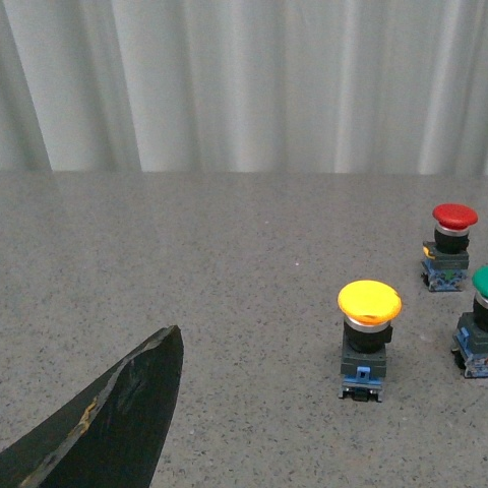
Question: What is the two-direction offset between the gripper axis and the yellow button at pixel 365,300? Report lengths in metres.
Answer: right: 0.027 meters, down: 0.084 meters

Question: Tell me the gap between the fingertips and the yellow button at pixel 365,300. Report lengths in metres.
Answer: 0.150 meters

